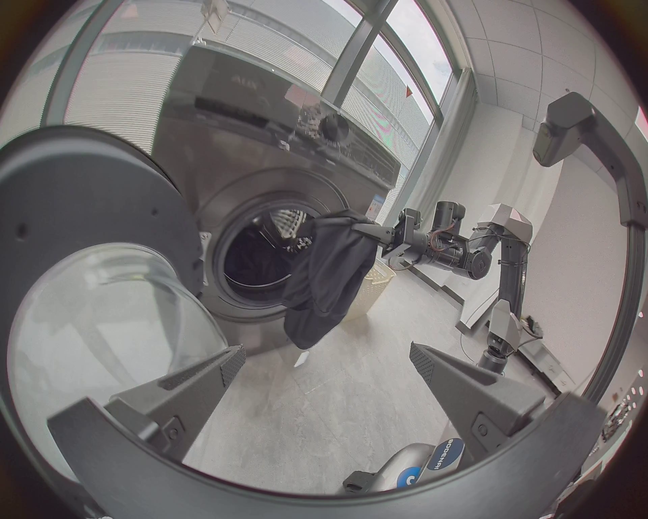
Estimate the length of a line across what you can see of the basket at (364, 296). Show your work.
Physical size ≈ 44.7 cm
Edge pixels: (346, 322), (387, 266)
Size in pixels = sqrt((387 - 346)^2 + (322 - 266)^2) = 69 px
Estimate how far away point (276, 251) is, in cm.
61.4
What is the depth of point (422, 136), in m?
1.617
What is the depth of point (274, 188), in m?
0.324
